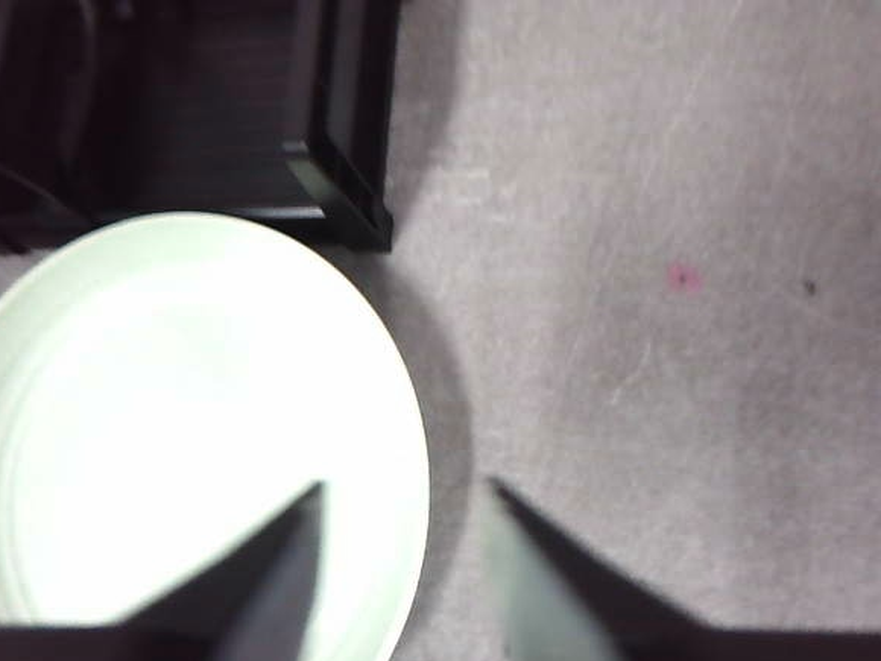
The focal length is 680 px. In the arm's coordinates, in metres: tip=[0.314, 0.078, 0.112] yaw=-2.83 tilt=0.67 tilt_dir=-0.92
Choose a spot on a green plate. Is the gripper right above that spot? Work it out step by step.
Green plate: at (167, 458)
Spot straight below the gripper: (481, 514)
Gap right in the picture ~ -0.120 m
Gap up in the picture ~ 0.021 m
Picture right, in the arm's axes = (cos(yaw), sin(yaw)) = (cos(-2.83), sin(-2.83)) = (-0.952, -0.307)
Picture up, in the arm's axes = (-sin(yaw), cos(yaw)) = (0.307, -0.952)
Move = gap right * picture right + gap up * picture up = -0.120 * (-0.952, -0.307) + 0.021 * (0.307, -0.952) = (0.121, 0.017) m
Target = tip + move = (0.314, 0.078) + (0.121, 0.017) = (0.435, 0.095) m
Length of the move = sqrt(0.121**2 + 0.017**2) = 0.122 m
Lined up (within 0.02 m)? 0.122 >= 0.02, so no
